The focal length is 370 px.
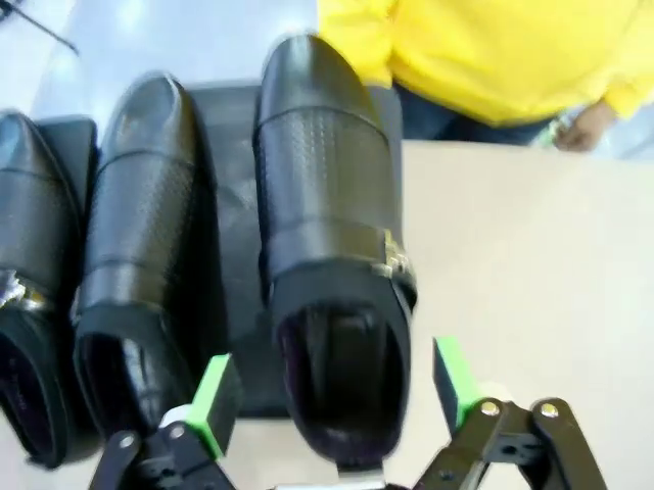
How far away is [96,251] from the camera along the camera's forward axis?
0.557 ft

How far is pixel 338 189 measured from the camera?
0.549 feet

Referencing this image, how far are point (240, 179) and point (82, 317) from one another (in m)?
0.136

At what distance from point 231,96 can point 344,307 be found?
0.174 m

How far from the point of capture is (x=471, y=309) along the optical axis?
1.120 ft

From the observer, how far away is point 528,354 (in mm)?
338

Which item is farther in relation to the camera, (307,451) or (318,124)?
(307,451)

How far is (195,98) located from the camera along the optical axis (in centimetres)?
23.4

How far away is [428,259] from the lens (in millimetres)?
346

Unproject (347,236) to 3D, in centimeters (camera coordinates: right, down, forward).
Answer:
(0.7, -0.6, 16.0)

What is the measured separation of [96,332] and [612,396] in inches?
20.21

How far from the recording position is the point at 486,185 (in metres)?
0.362

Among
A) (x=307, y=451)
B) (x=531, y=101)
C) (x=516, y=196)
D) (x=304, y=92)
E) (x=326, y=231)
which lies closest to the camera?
(x=326, y=231)

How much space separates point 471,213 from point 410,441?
9.19 inches

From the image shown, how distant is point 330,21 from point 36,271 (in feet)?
1.240

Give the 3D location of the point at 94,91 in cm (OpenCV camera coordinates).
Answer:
(-103.7, -70.1, 128.4)

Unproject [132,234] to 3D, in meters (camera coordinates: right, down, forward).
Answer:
(-0.104, -0.009, 0.175)

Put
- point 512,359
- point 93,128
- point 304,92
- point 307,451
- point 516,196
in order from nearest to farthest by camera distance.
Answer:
1. point 304,92
2. point 93,128
3. point 307,451
4. point 512,359
5. point 516,196

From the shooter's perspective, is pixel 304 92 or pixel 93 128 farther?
pixel 93 128

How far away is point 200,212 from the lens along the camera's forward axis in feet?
0.730

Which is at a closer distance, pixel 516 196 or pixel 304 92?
pixel 304 92

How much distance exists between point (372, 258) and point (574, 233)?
333mm

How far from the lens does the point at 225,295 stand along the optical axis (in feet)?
0.814
